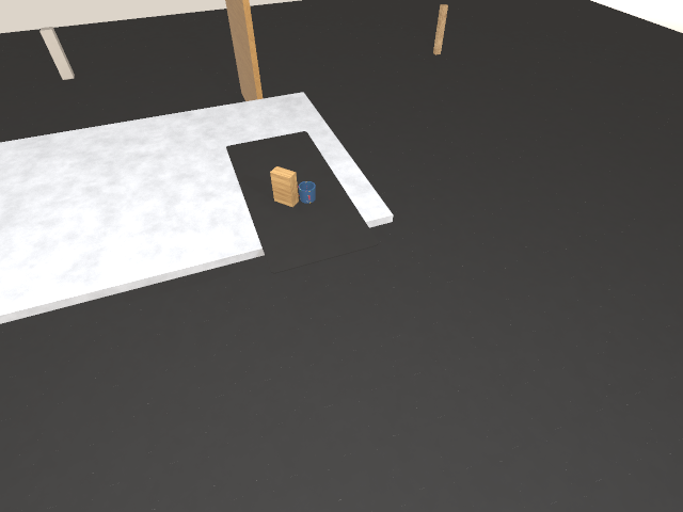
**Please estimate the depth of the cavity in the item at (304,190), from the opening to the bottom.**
Around 3.7 cm

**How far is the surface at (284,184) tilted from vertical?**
Around 0 degrees

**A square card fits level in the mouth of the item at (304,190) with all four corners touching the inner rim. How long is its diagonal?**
Around 3.9 cm

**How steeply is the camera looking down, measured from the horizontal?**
Around 45 degrees

